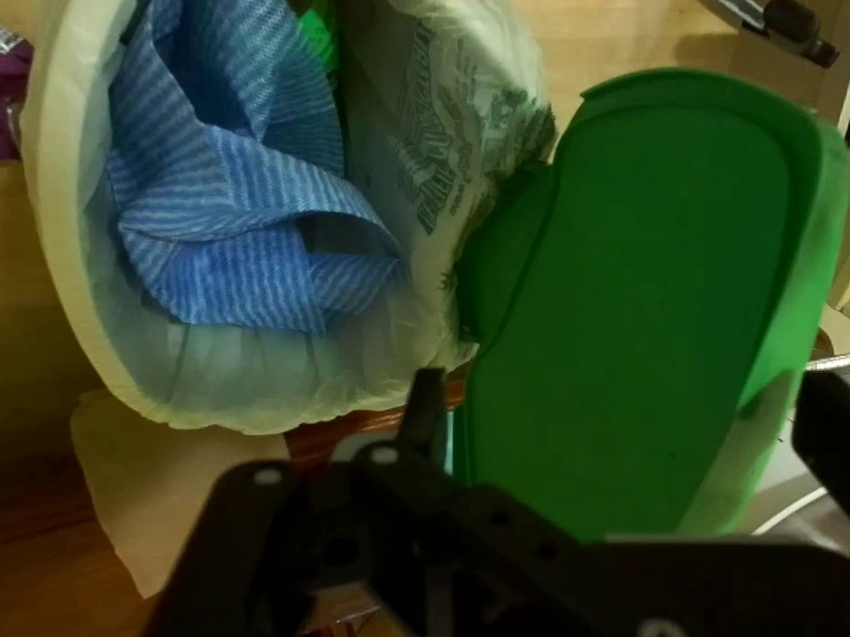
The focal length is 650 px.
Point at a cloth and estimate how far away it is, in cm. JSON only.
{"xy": [243, 273], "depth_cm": 35.5}
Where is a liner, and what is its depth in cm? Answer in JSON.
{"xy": [385, 114], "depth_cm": 35.7}
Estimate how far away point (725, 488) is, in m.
0.196
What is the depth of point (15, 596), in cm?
45.0
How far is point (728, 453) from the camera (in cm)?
19.4
